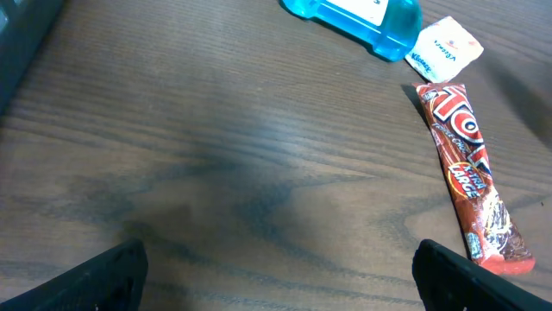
* **distance, fingertips to the translucent blue plastic bottle:** 24.4 centimetres.
